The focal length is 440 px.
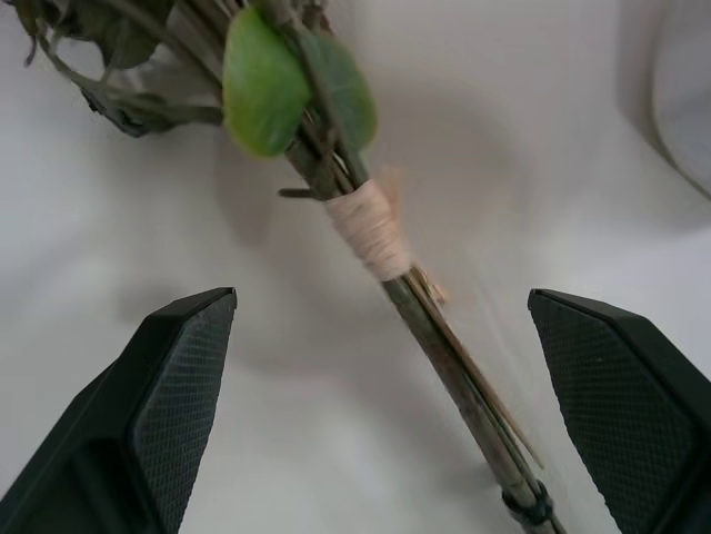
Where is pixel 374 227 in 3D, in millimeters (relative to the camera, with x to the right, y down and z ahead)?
(4, -9, 98)

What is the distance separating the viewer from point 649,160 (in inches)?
4.74

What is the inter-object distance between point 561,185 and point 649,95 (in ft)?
0.110

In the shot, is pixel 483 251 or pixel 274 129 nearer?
pixel 274 129

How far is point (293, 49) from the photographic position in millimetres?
85

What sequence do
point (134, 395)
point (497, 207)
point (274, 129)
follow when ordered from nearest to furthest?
point (134, 395) < point (274, 129) < point (497, 207)

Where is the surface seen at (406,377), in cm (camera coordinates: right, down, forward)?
(1.4, 3.1, 12.6)

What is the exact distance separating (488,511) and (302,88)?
12.6 centimetres

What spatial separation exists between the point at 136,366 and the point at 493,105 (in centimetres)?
10.6

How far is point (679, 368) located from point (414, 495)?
0.091 meters

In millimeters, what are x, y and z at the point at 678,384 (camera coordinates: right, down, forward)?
(46, 16, 62)

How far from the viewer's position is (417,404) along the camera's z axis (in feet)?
0.419

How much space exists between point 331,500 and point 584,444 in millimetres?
81

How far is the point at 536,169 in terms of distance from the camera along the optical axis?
4.78 inches

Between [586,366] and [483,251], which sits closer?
[586,366]

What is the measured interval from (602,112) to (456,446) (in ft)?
0.338

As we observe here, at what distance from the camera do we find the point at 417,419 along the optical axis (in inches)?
5.06

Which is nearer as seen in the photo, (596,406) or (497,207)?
(596,406)

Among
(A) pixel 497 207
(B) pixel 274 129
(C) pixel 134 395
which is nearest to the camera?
(C) pixel 134 395

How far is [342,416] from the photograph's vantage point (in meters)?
0.129

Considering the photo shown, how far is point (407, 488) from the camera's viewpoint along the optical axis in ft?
0.433

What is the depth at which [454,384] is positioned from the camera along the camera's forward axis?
0.109 meters

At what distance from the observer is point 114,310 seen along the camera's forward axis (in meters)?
0.124
